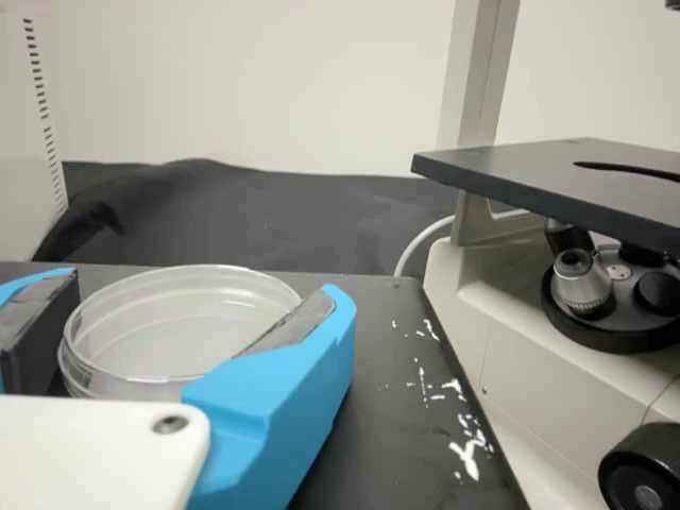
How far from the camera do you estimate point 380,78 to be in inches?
36.56

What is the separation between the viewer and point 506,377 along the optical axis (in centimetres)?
32.4

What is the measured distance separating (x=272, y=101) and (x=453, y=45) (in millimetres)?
707

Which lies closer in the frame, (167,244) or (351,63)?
(167,244)

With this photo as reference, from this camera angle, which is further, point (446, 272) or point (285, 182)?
point (285, 182)

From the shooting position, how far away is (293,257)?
0.616 meters

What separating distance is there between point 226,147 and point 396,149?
374mm

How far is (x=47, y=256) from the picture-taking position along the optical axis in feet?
2.098

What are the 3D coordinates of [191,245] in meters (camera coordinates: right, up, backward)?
(-0.205, 0.011, -0.637)

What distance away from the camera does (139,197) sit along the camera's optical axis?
788 mm

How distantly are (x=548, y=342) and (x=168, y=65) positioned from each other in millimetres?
941

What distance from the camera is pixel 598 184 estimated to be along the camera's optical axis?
0.243m

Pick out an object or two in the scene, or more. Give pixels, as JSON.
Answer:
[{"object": "clear round petri dish", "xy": [175, 324]}]

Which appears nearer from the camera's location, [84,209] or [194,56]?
[84,209]

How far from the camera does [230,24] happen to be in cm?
91.9

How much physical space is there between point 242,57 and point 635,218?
896 mm

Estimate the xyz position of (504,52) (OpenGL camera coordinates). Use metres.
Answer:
(0.112, 0.139, -0.321)

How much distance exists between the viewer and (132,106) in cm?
101.1
